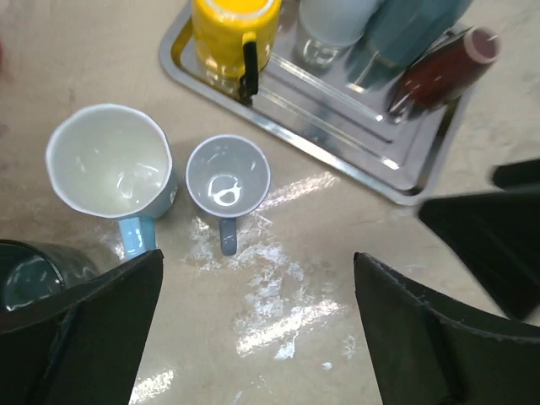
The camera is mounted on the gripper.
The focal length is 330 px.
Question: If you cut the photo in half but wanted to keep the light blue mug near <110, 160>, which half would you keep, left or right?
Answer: left

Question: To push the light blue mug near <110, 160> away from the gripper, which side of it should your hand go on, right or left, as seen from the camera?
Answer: right

